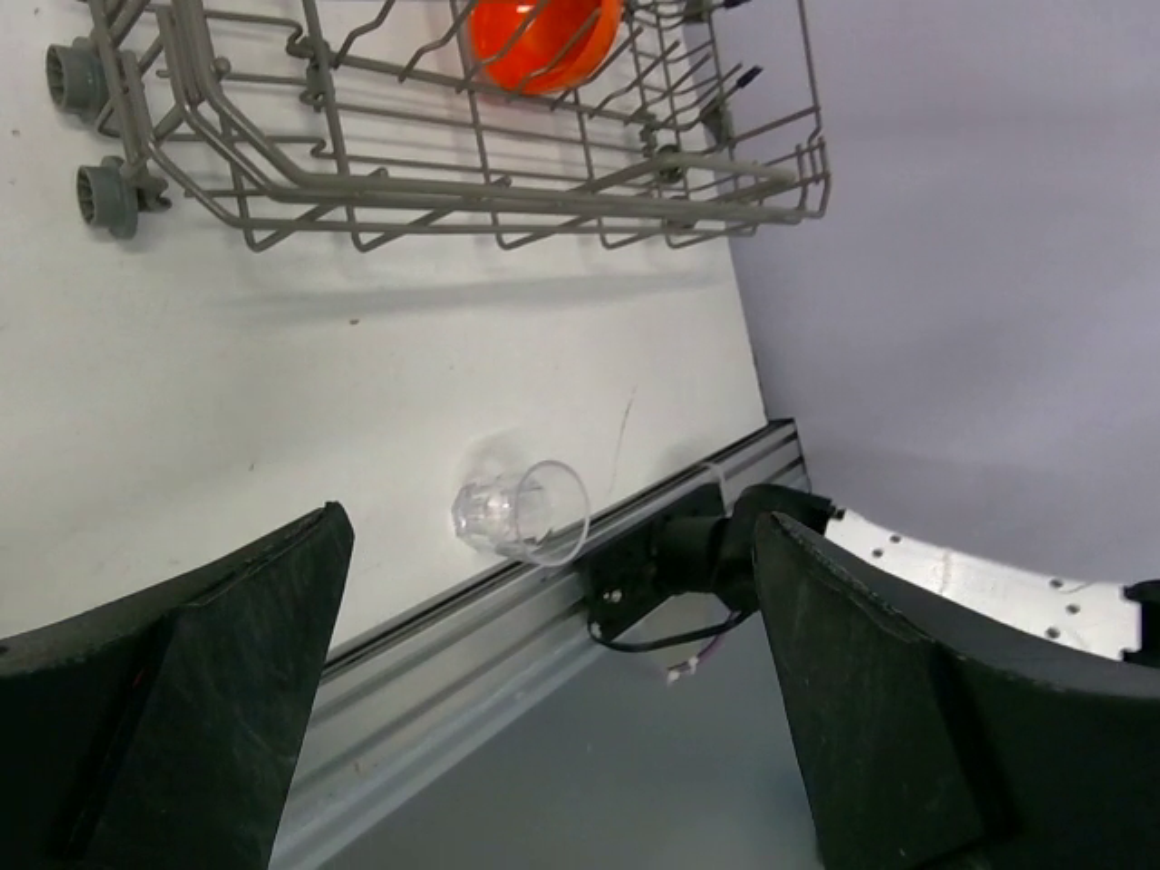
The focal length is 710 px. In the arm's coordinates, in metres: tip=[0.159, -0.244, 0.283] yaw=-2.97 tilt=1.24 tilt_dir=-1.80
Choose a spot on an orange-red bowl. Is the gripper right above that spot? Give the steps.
Orange-red bowl: at (546, 62)
Going straight down, the gripper lands at: (130, 542)
Offset right in the image ~ 0.191 m
Offset up in the image ~ 0.326 m
Image right, in the arm's axes = (cos(yaw), sin(yaw)) = (cos(-2.97), sin(-2.97)) = (-0.985, -0.171)
Image up, in the arm's axes = (-sin(yaw), cos(yaw)) = (0.171, -0.985)
Move = offset right * image right + offset up * image up = 0.191 * (-0.985, -0.171) + 0.326 * (0.171, -0.985) = (-0.132, -0.354) m
Target = tip + move = (0.159, -0.244) + (-0.132, -0.354) = (0.027, -0.598) m
Length of the move = sqrt((-0.132)**2 + (-0.354)**2) = 0.378 m
Lined up (within 0.02 m)? 0.378 >= 0.02, so no
